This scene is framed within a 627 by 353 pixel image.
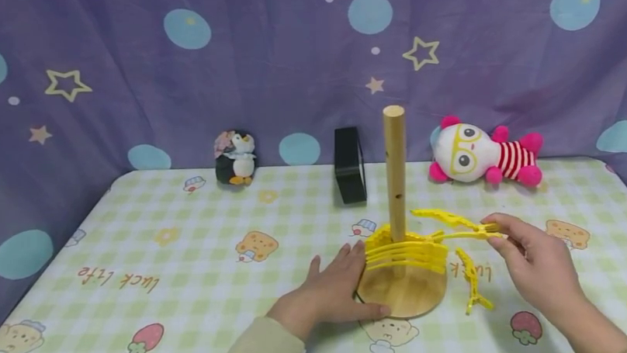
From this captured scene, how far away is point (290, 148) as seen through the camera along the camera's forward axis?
30.54 inches

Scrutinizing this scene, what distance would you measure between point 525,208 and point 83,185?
83.5 centimetres

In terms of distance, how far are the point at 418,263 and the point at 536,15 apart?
46.9cm

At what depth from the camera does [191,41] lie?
2.081ft

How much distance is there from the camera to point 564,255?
0.37 meters

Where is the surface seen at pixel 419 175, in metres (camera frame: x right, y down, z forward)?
(0.209, -0.001, 0.713)

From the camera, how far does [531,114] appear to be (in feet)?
2.12

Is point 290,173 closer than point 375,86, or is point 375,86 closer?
point 375,86

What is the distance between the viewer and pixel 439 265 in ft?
1.61

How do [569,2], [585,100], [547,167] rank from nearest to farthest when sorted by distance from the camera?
[569,2], [585,100], [547,167]

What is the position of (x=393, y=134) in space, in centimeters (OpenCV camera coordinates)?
(7.4, -4.3, 33.4)

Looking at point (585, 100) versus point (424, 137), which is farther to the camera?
point (424, 137)

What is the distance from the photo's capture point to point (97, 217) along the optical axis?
2.456 ft

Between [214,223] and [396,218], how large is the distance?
37.6cm

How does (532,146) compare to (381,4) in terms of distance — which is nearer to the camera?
(381,4)

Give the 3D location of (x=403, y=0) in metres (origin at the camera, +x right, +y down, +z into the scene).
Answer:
(0.140, -0.307, 0.543)

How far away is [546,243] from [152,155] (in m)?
0.74

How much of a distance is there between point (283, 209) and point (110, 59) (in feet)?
1.36

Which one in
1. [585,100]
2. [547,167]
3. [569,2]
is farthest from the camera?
[547,167]

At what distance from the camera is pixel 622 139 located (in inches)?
23.80

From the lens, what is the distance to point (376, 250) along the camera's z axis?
481 mm

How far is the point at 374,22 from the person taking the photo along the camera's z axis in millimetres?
575

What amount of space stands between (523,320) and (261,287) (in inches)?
14.57
